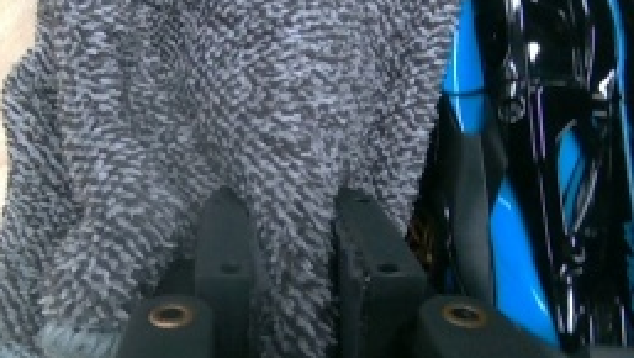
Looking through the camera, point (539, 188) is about 4.5 inches away.
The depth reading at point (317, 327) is 3.2 inches.
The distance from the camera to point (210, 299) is 2.7 inches.
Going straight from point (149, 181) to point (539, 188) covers 3.1 inches.
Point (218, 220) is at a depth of 3.2 inches.
